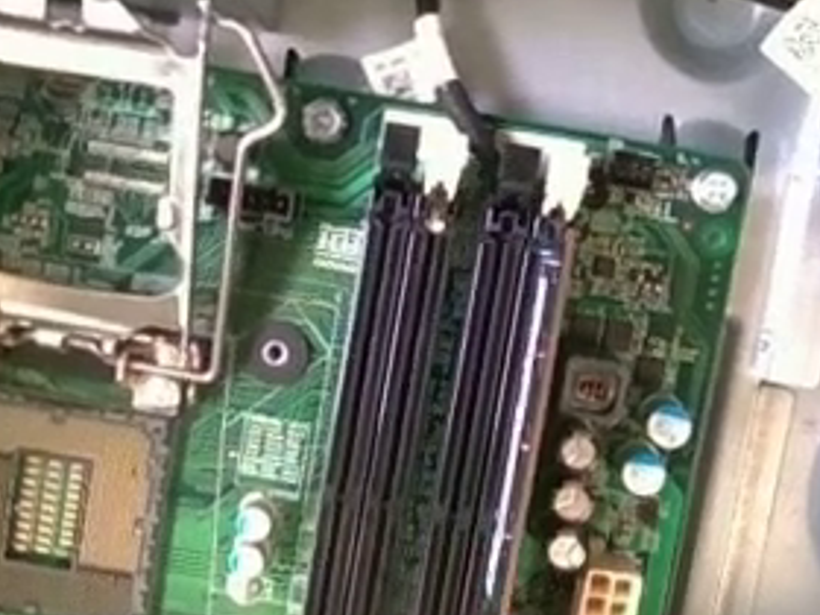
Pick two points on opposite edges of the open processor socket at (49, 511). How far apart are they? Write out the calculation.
Real size ≈ 3.9 cm
Endpoints: (34, 614), (64, 411)
Size in pixels = √((64 − 34)² + (614 − 411)²) = 205 px
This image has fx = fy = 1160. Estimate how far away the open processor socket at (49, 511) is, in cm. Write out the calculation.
Distance from the camera = focal length × real size ÷ size in pixels = 1160 × 3.9 ÷ 205 = 22.1 cm
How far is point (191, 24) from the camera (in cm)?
18.8
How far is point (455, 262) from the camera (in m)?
0.21
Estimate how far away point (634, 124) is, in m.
0.22
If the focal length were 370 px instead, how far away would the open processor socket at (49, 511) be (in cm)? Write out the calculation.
Distance from the camera = focal length × real size ÷ size in pixels = 370 × 3.9 ÷ 205 = 7.0 cm
